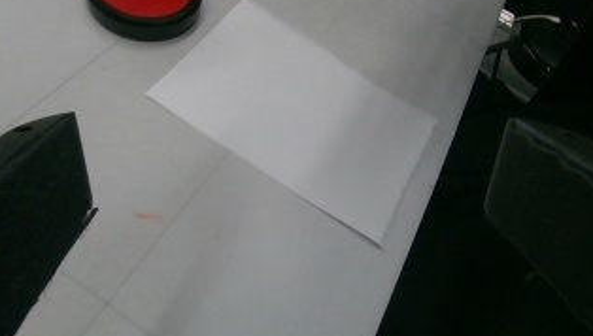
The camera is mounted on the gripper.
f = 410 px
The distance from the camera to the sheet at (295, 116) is 24.2 centimetres.
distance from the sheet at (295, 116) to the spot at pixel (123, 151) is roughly 9.9 centimetres
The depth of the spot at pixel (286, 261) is 19.8 centimetres.
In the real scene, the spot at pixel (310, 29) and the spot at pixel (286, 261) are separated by 16.4 centimetres, point to point.
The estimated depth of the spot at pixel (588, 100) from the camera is 44.0 centimetres.
